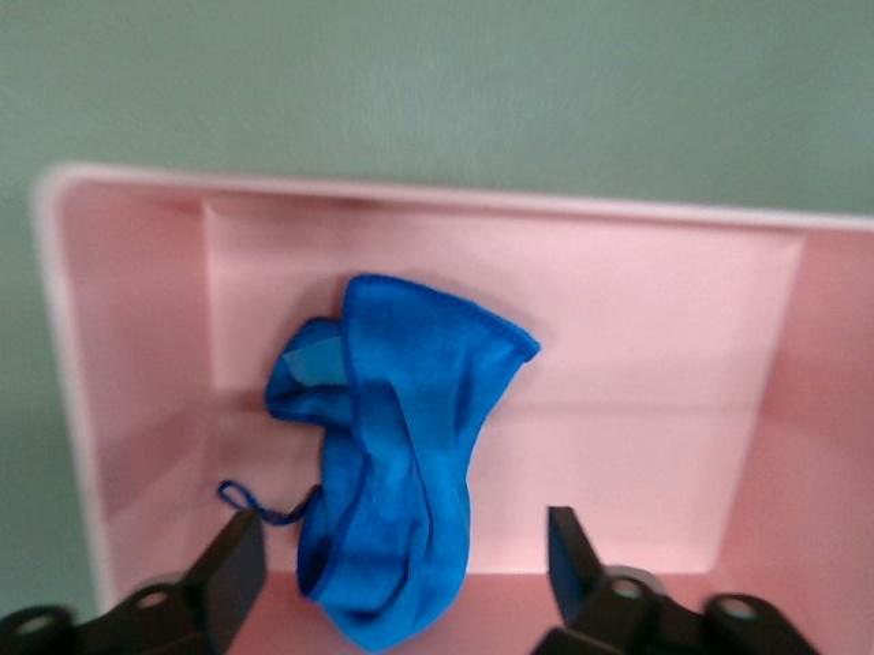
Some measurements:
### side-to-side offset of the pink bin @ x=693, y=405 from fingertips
153 millimetres right

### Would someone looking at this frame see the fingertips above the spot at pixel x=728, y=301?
No

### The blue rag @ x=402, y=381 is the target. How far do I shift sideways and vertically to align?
6 millimetres left and 26 millimetres up

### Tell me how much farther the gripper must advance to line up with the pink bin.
Approximately 128 millimetres

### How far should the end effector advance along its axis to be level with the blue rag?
Approximately 86 millimetres

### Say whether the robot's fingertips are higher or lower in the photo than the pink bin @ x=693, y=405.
Lower

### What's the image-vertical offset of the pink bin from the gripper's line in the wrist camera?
2 millimetres up

